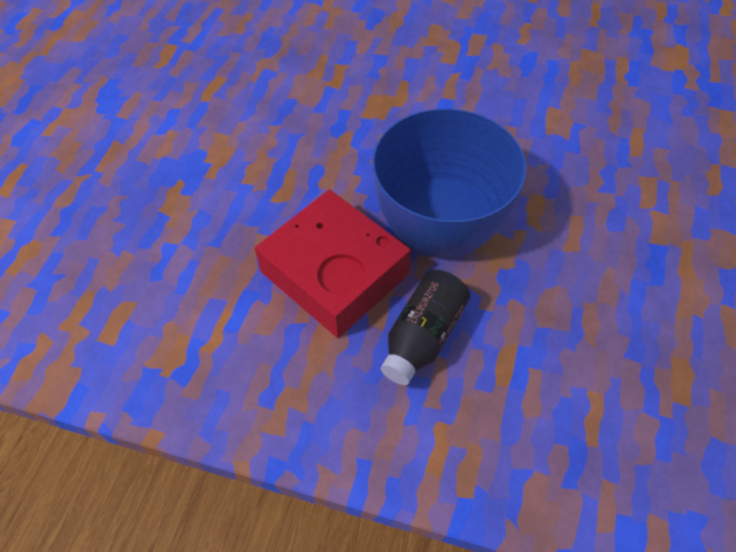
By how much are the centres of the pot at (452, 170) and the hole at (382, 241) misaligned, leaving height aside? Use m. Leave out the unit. 0.10
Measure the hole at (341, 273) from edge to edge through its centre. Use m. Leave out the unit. 0.05
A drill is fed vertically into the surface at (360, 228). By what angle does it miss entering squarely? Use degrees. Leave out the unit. 1
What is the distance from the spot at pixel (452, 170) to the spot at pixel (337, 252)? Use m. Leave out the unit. 0.19
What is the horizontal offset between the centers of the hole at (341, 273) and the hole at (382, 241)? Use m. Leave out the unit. 0.06
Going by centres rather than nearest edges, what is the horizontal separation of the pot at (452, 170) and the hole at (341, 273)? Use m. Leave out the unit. 0.15
